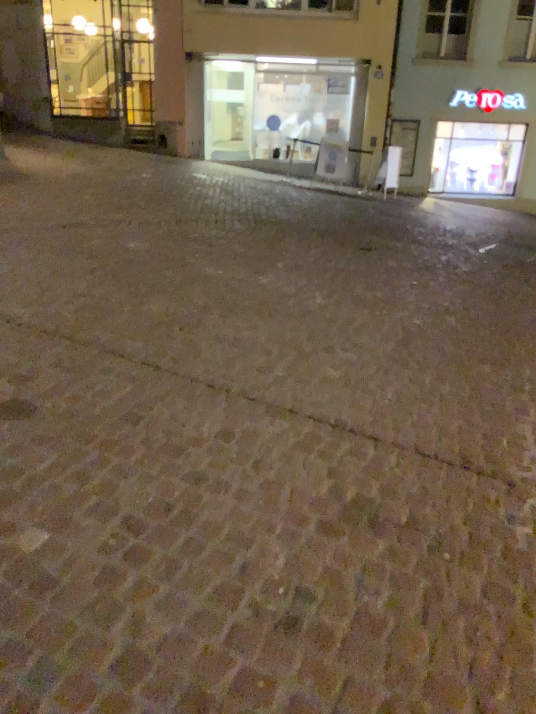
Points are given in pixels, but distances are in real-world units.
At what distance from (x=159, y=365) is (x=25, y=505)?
3.90 ft

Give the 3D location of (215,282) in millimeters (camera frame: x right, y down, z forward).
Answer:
(-403, -525, 4539)

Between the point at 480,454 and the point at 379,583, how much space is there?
102 cm

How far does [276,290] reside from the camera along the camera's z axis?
4.55 metres

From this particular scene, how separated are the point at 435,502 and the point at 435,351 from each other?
5.58 feet

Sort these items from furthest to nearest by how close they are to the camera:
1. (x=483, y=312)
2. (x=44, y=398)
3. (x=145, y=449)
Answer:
(x=483, y=312) → (x=44, y=398) → (x=145, y=449)

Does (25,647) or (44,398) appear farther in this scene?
(44,398)

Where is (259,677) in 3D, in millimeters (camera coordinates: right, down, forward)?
(-18, 793, 1409)

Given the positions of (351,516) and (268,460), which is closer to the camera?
(351,516)

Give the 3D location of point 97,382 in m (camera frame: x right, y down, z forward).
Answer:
(-0.79, 0.15, 2.74)

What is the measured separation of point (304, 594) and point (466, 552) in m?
0.60

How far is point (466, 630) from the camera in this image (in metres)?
1.62

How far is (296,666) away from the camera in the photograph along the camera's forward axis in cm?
145

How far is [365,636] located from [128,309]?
104 inches

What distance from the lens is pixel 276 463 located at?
2.29 meters

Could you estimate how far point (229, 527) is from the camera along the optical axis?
1.91 metres

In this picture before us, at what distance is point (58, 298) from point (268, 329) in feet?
4.44

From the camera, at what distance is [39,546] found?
5.70 feet

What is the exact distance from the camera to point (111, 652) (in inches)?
56.5

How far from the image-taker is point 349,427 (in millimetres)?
2633

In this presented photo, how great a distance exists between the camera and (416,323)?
4.21 m

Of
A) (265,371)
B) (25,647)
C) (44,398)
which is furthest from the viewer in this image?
(265,371)
